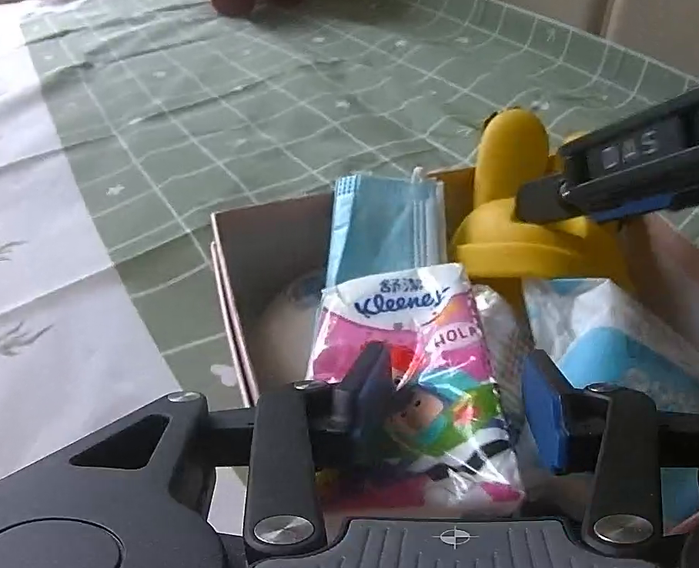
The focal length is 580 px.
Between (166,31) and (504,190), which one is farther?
(166,31)

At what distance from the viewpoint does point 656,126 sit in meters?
0.128

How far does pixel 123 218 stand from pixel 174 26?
0.450m

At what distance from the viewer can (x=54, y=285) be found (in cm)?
29.8

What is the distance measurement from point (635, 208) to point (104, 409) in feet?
0.742

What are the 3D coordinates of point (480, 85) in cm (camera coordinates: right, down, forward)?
(11.9, -18.4, 50.2)

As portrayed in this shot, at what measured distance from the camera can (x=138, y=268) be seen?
0.310m

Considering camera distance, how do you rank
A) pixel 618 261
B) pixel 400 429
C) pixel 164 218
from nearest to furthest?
pixel 400 429
pixel 618 261
pixel 164 218

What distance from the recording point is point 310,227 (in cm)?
25.2

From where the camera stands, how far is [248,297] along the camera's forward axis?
250 mm

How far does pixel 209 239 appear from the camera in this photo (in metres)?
0.327

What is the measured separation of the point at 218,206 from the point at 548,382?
278 millimetres

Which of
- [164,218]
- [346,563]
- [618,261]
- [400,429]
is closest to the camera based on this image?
[346,563]

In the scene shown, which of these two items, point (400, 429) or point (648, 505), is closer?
point (648, 505)

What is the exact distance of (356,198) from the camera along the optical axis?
0.801 feet

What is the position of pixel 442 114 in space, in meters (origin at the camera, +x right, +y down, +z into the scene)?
(0.074, -0.139, 0.455)

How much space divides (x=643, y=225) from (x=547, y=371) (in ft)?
0.503

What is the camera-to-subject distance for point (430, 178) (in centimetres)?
25.1

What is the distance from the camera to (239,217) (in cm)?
24.0

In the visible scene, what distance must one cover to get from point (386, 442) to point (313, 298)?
0.419 feet

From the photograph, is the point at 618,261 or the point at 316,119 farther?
the point at 316,119

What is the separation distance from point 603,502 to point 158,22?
0.792m

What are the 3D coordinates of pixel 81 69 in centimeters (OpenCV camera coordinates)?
(-30.9, -22.5, 56.3)
